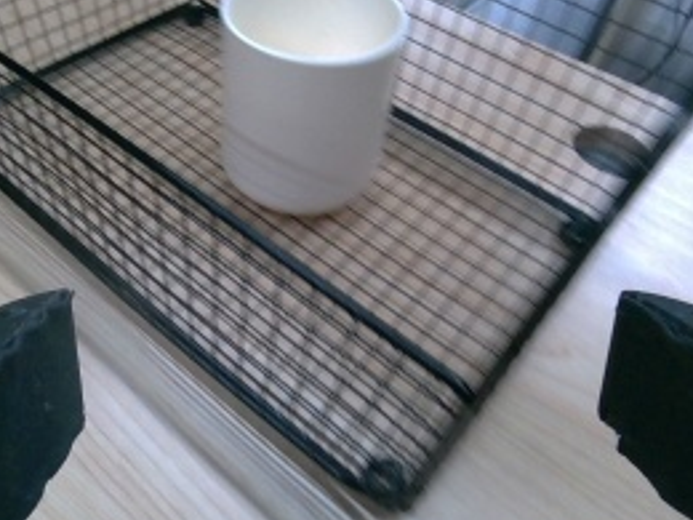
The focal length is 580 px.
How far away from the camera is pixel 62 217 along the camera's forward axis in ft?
0.929

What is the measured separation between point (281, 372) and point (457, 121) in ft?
0.685

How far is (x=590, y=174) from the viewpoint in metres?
0.358

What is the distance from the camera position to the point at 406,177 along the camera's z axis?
0.337 metres

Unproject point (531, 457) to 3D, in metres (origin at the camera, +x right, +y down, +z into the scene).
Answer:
(0.075, 0.081, 0.243)

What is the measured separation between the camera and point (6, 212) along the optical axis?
284 millimetres

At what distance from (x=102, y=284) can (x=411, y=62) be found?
0.254 m

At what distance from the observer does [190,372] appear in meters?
0.244

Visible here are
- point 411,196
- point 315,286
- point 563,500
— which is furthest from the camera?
point 411,196

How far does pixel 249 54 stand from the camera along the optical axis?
0.235 meters

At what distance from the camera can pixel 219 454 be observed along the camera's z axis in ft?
0.734

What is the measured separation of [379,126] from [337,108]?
35mm

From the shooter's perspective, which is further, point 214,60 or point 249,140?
point 214,60

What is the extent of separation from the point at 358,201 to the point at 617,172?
162 millimetres

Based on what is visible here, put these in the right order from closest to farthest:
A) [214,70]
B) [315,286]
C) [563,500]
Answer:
[315,286] → [563,500] → [214,70]

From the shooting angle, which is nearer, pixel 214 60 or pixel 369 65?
pixel 369 65

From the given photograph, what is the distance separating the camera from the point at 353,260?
0.293 metres

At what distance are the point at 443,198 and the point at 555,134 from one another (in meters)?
0.102

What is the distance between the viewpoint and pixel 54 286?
0.261 metres

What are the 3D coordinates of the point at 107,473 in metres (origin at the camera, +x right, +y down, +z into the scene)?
(-0.092, 0.082, 0.213)

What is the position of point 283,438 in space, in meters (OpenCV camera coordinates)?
(-0.026, 0.072, 0.232)

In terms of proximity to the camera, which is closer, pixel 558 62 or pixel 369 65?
pixel 369 65

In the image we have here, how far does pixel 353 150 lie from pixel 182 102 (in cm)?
14.2
